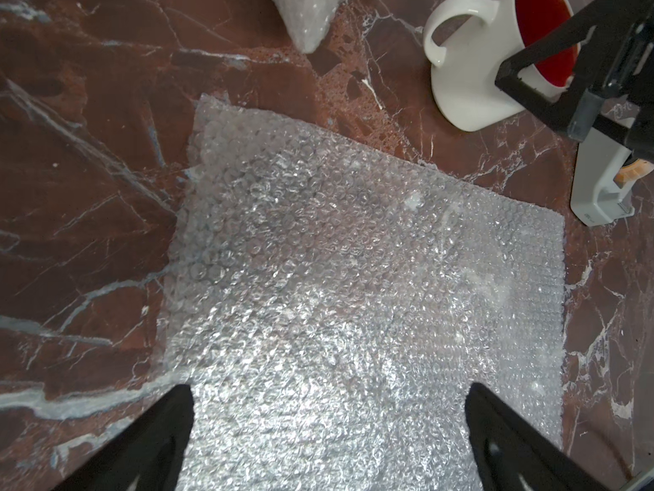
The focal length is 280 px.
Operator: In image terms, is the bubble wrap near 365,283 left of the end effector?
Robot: nope
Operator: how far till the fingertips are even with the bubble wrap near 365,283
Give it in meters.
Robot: 0.118 meters
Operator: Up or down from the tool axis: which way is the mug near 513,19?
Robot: up
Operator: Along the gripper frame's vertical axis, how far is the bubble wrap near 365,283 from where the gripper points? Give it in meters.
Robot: down by 0.041 meters
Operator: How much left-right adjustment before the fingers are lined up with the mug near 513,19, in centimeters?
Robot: right by 12.7 centimeters
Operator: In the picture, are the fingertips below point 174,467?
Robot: nope
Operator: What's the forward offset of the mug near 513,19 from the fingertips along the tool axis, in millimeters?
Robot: 172 millimeters
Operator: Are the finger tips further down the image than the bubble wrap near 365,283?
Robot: yep
